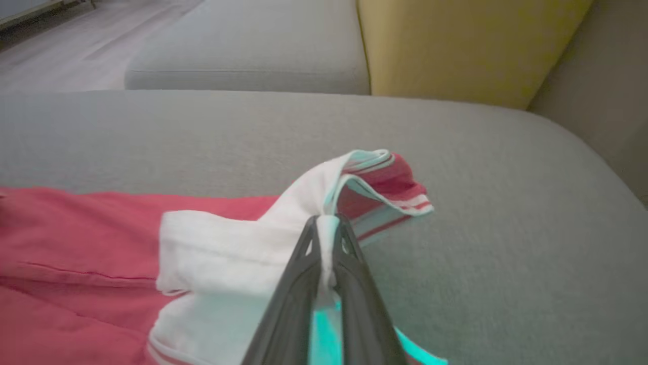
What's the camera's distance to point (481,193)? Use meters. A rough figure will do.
0.24
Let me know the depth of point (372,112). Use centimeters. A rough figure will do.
33
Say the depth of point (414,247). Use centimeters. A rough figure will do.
20
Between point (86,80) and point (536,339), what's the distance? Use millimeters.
1856
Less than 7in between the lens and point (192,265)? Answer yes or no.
Yes.
